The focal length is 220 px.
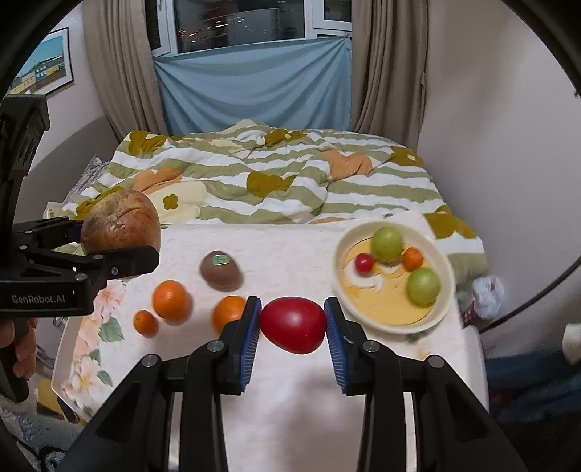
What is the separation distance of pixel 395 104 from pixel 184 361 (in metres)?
1.518

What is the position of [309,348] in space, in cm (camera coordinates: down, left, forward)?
(4.9, -0.9, 10.3)

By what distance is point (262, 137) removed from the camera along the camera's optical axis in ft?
3.465

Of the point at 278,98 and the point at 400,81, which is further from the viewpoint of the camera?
the point at 278,98

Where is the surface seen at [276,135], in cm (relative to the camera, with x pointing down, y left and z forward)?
(-59.2, 7.6, 106.9)

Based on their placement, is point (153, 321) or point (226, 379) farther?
point (153, 321)

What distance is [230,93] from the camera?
1.181 metres

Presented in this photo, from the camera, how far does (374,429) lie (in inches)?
1.53

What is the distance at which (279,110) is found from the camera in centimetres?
129.3

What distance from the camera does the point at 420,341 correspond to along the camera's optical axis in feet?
0.825

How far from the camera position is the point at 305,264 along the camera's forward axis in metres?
0.346

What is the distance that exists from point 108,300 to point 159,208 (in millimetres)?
501

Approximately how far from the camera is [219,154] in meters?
0.890

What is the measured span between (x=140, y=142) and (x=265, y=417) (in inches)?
49.01

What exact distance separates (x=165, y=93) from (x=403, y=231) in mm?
1701

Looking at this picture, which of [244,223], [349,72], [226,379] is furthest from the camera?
[349,72]

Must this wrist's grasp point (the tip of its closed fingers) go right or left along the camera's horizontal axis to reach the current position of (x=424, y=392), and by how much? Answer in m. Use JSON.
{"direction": "right", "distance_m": 0.044}

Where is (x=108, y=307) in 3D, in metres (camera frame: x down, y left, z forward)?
(0.107, 0.329, 0.292)

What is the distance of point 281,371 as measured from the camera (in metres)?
0.243

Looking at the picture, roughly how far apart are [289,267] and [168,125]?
162.4 cm

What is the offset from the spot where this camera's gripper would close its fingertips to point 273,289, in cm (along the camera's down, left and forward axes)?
(2.2, 2.7, 19.0)

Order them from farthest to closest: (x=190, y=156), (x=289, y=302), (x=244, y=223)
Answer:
(x=190, y=156) > (x=244, y=223) > (x=289, y=302)

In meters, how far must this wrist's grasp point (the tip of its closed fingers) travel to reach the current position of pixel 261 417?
0.180

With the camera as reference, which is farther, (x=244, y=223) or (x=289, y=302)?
(x=244, y=223)

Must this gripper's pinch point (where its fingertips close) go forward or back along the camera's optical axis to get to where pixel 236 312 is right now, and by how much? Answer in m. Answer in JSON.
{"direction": "forward", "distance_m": 0.117}

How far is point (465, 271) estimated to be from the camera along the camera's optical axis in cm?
45.8

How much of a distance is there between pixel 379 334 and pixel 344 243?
14.8 centimetres
